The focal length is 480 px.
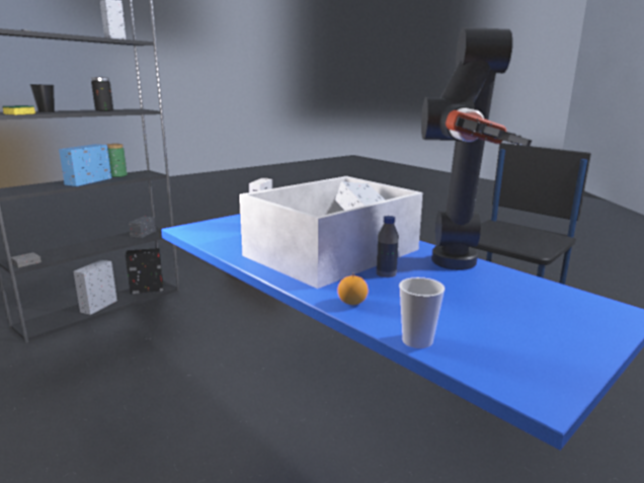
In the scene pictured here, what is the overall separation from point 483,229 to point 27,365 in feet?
6.615

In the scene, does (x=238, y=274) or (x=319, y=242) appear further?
(x=238, y=274)

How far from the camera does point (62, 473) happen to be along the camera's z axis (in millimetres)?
1481

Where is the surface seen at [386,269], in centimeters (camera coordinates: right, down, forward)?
(16.1, 7.0, 118.5)

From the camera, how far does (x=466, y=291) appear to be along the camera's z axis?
1.115 metres

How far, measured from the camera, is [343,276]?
1.187 m

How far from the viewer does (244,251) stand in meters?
1.328

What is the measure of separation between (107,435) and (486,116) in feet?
4.944

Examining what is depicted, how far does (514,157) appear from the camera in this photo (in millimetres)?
2237

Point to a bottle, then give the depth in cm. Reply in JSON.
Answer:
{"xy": [387, 248], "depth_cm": 116.7}

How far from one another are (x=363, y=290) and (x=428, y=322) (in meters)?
0.202

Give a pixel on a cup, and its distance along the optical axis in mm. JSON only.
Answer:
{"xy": [419, 310], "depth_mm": 843}

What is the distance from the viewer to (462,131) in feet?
3.020

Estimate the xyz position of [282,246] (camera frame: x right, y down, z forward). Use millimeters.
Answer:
(-96, 12, 1198)

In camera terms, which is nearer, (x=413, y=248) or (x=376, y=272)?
(x=376, y=272)

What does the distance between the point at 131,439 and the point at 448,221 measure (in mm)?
1219

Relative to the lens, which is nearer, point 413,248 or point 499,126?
point 499,126

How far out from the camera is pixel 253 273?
1216mm

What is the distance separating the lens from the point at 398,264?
127.6 cm
